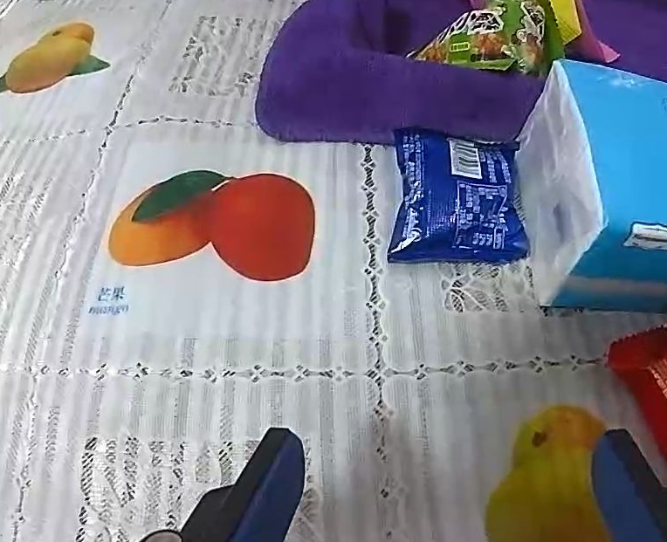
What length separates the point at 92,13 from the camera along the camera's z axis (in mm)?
301

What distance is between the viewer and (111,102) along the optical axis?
246 mm

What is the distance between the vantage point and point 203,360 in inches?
6.79

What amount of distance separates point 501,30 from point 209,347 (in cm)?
17.8

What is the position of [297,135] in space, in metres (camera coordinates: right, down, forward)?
(-0.017, -0.058, 0.228)

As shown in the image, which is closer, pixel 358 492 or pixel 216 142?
pixel 358 492

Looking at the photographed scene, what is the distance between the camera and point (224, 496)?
0.091 meters

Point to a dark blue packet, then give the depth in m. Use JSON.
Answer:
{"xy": [457, 201], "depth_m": 0.193}

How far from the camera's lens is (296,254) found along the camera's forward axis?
19.7 cm

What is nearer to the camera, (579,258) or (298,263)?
(579,258)

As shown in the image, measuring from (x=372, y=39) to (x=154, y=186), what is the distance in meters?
0.119

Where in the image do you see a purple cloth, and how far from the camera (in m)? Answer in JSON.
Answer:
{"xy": [343, 62], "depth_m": 0.210}

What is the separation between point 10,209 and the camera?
21.0 centimetres

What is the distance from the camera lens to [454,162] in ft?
0.668

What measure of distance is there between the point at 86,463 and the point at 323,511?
78mm

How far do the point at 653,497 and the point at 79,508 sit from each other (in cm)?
15.6

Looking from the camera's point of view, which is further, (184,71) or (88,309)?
(184,71)

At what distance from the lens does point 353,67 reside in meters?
0.210

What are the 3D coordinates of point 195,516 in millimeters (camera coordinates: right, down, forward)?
(-26, 42, 86)
